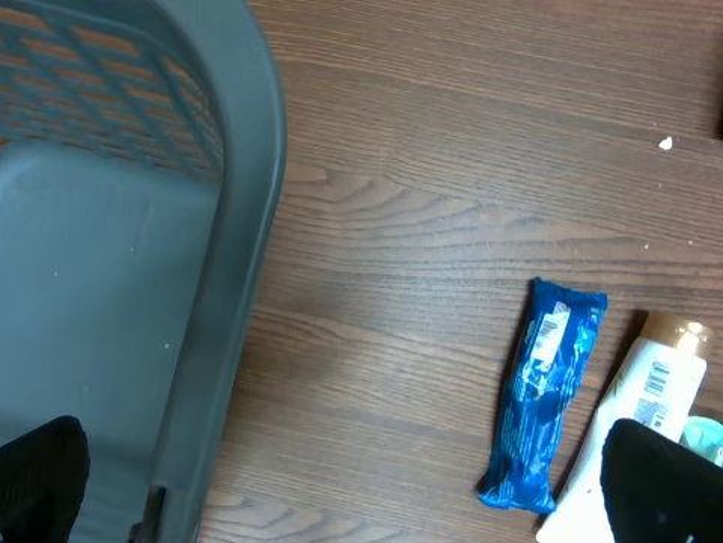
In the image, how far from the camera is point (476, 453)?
41.6cm

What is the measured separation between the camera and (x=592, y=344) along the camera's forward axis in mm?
396

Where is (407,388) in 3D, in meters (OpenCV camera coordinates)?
(0.038, 0.098, 0.415)

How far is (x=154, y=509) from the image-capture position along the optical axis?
13.0 cm

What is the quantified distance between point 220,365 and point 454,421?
32.7 centimetres

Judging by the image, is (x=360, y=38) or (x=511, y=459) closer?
(x=511, y=459)

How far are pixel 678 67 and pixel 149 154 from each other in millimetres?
442

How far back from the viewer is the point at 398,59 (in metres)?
0.418

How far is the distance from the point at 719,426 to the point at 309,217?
14.53 inches

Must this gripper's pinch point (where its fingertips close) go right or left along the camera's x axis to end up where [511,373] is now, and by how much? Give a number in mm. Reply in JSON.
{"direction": "right", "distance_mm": 127}

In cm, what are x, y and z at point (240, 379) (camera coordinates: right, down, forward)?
(-10.3, 9.1, 40.9)

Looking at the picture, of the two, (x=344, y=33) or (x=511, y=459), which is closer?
(x=511, y=459)

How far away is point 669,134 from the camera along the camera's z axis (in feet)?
1.398

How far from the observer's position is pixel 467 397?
417 millimetres

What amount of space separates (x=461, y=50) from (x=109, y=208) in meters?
0.327

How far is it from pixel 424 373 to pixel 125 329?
254 mm

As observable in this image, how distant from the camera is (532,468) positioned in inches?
15.03

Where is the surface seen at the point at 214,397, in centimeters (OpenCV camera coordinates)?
(-3.9, 3.3, 12.8)

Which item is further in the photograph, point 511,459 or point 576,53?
point 576,53

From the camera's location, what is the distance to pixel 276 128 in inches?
5.15

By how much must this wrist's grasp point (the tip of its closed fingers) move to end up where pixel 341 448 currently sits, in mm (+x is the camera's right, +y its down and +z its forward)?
(-12, 115, 317)

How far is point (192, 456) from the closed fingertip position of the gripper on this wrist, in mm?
54

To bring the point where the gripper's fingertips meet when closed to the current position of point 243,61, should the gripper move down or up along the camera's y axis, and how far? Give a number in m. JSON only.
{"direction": "up", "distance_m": 0.091}

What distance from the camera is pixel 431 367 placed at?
1.364ft

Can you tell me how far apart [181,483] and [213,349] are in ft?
0.122
